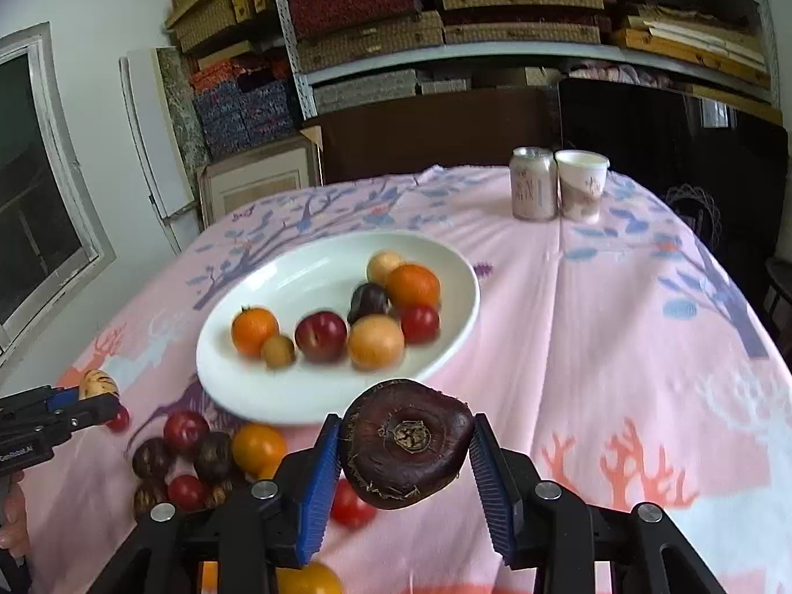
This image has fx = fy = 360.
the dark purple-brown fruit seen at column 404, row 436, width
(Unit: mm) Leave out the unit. 39
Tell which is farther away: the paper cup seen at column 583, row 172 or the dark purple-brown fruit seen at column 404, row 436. paper cup
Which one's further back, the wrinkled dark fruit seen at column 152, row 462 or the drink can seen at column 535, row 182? drink can
